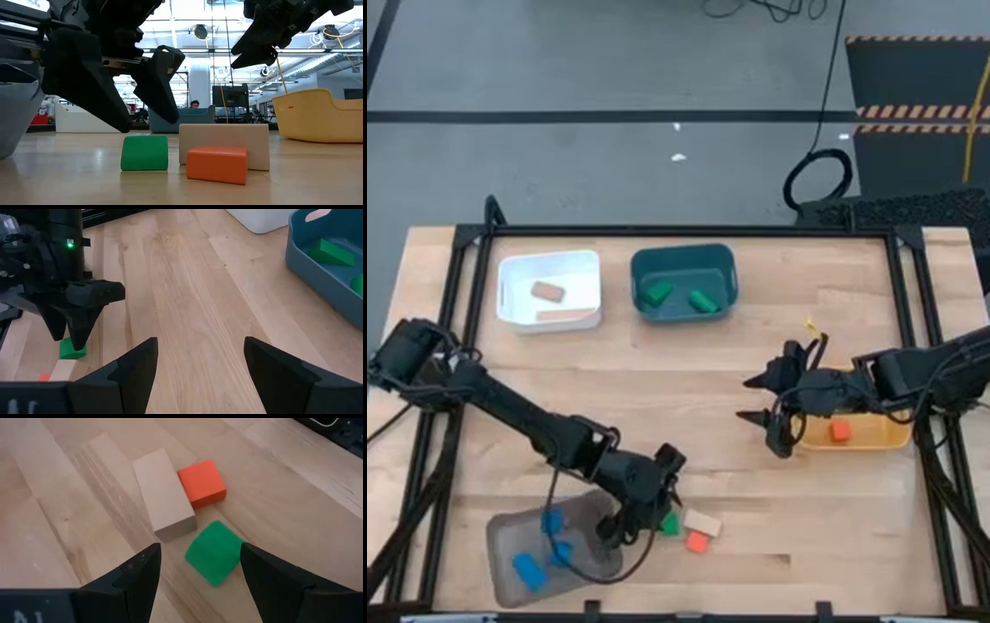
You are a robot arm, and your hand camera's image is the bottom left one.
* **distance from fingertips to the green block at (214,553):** 0.01 meters
